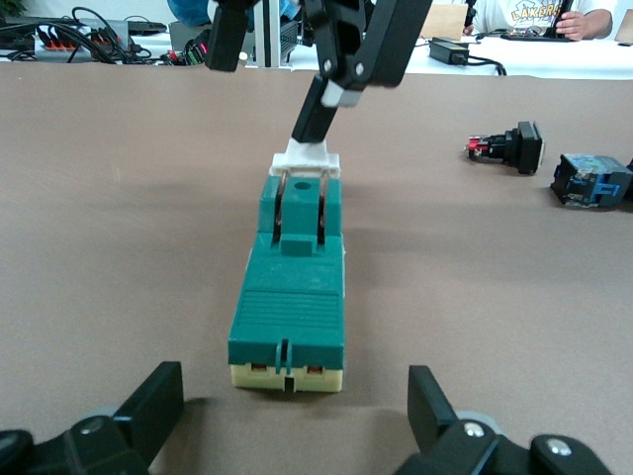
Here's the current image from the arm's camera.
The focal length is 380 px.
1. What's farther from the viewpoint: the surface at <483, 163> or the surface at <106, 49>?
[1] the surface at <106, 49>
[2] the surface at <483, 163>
1
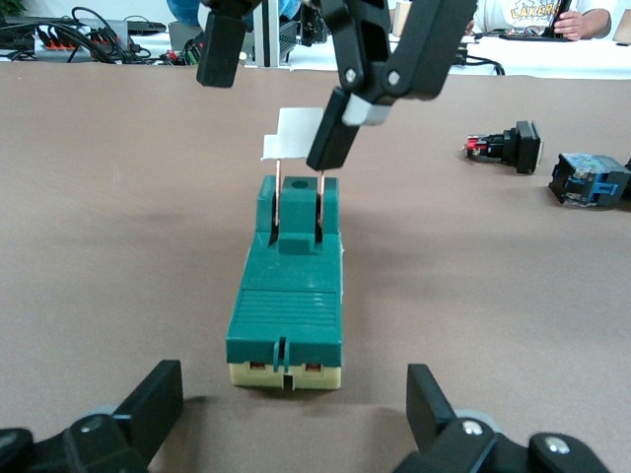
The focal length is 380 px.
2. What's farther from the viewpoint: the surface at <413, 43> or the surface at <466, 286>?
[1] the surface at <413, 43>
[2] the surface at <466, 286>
2
